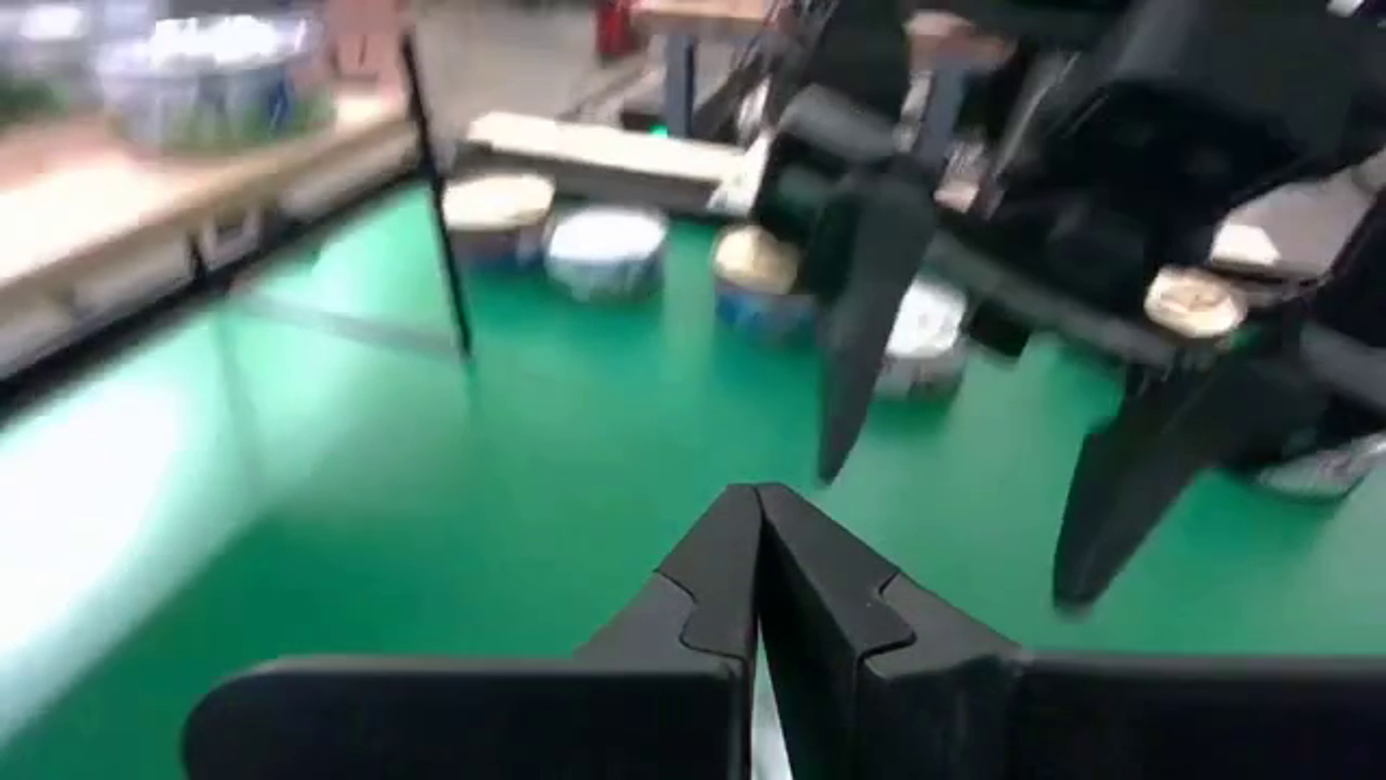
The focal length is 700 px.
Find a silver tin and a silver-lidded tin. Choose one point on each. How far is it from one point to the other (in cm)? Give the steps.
Silver tin: pixel (213, 85), depth ≈ 25.6 cm
Silver-lidded tin: pixel (603, 248), depth ≈ 46.2 cm
Difference in the image plane ≈ 11.8 cm
Depth difference = 46.2 − 25.6 = 20.6 cm
Total distance = √(difference in the image plane² + depth difference²) = √(11.8² + 20.6²) = 23.7 cm
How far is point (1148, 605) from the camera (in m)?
0.289
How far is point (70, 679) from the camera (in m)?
0.250
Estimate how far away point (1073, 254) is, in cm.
20.1
